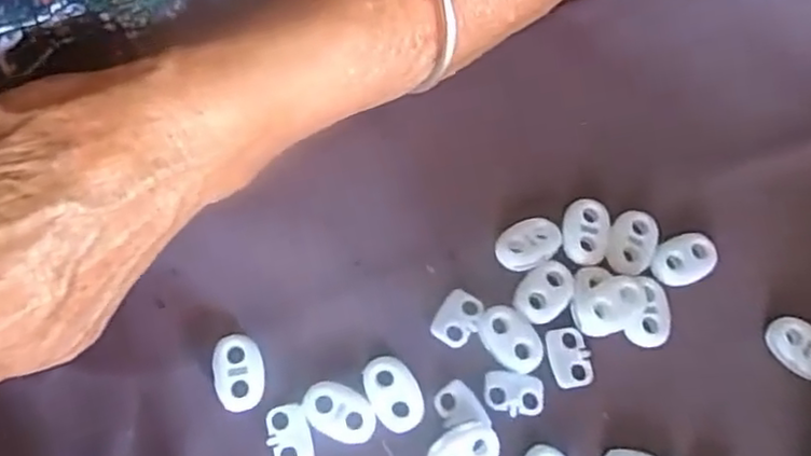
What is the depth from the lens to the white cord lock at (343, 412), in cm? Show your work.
Opposite edges: (304, 413), (375, 414)
Physical span across the line of sight ≈ 2.2 cm
Span in the image = √((375 - 304)² + (414 - 413)²) = 71 px
Focal length ≈ 700 px
Depth = focal length · physical span / span in the image = 700 · 2.2 / 71 = 21.7 cm
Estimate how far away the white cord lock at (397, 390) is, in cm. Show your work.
Opposite edges: (376, 358), (412, 430)
Physical span across the line of sight ≈ 2.4 cm
Span in the image = √((412 - 376)² + (430 - 358)²) = 80 px
Depth = focal length · physical span / span in the image = 700 · 2.4 / 80 = 21.0 cm
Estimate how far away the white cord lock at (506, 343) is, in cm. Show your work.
Opposite edges: (486, 309), (537, 369)
Physical span across the line of sight ≈ 2.5 cm
Span in the image = √((537 - 486)² + (369 - 309)²) = 79 px
Depth = focal length · physical span / span in the image = 700 · 2.5 / 79 = 22.2 cm
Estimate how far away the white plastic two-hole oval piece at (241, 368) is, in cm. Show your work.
Opposite edges: (238, 334), (238, 413)
Physical span across the line of sight ≈ 2.4 cm
Span in the image = 413 - 334 = 79 px
Depth = focal length · physical span / span in the image = 700 · 2.4 / 79 = 21.3 cm
